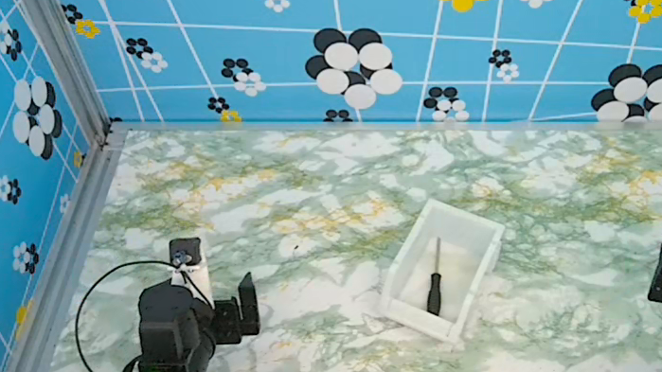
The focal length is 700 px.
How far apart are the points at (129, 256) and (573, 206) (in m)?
0.695
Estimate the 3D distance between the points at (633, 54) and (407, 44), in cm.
37.3
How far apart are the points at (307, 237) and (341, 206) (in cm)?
8.0
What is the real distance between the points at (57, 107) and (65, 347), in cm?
40.5
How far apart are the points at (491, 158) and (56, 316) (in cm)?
72.2
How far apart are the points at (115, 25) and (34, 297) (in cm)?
44.2
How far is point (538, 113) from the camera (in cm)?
124.6
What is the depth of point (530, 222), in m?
1.095
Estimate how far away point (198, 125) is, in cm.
124.1
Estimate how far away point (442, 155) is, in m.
1.192
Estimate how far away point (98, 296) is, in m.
1.016
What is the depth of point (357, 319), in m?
0.990
